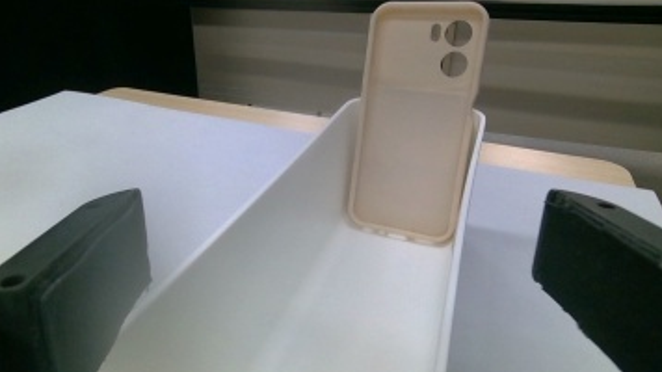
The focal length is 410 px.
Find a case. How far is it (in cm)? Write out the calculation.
Pixel: (415, 129)
Opposite edges: (398, 235), (432, 3)
Size in the image = √((432 − 398)² + (235 − 3)²) = 234 px
Actual size ≈ 17.0 cm
Depth = focal length × actual size / size in the image = 410 × 17.0 / 234 = 29.8 cm
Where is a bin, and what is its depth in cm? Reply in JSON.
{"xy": [300, 307], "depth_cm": 25.9}
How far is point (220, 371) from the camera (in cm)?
18.9
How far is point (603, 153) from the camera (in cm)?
137.2
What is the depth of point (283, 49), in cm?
165.1
